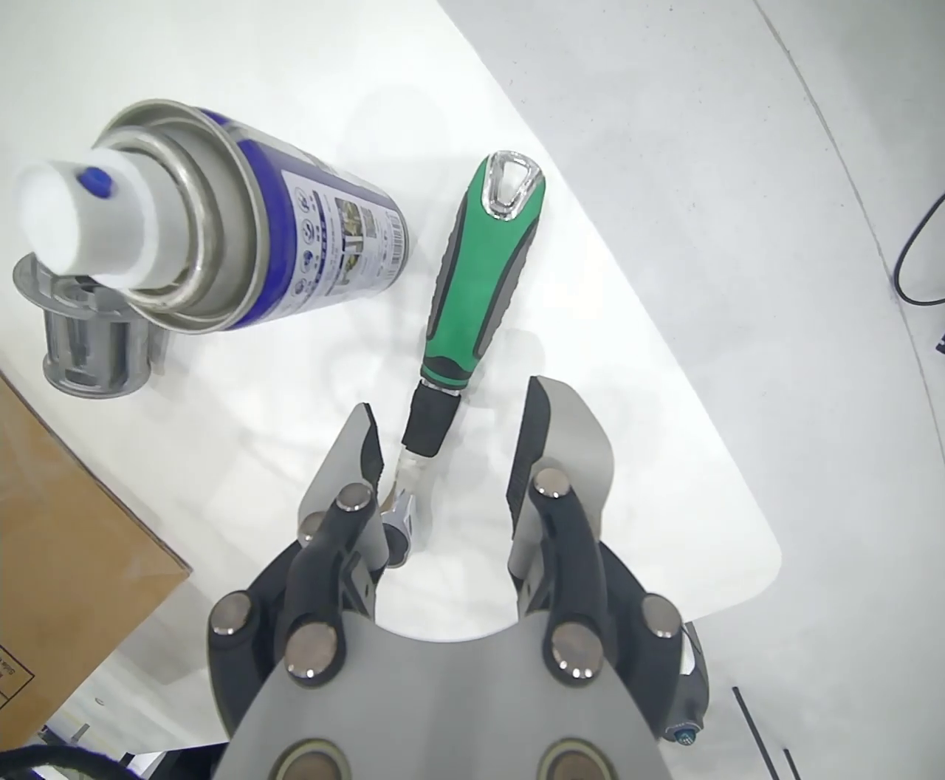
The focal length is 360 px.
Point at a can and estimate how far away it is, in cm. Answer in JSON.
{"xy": [286, 234], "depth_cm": 7.4}
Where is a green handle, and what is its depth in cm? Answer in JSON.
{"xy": [490, 239], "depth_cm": 12.7}
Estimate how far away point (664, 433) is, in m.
0.169
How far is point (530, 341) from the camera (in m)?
0.163
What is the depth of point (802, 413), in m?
0.729
